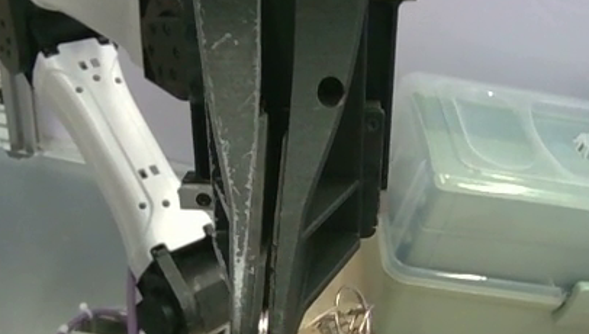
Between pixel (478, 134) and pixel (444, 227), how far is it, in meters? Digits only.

0.097

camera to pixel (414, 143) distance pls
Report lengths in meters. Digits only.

0.580

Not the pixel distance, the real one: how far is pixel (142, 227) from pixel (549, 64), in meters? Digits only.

0.464

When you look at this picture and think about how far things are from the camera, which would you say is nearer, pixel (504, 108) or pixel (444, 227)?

pixel (444, 227)

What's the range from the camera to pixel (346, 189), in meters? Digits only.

0.216

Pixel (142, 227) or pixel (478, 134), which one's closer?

pixel (142, 227)

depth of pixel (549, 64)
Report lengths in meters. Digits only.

0.686

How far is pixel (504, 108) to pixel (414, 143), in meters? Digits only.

0.113

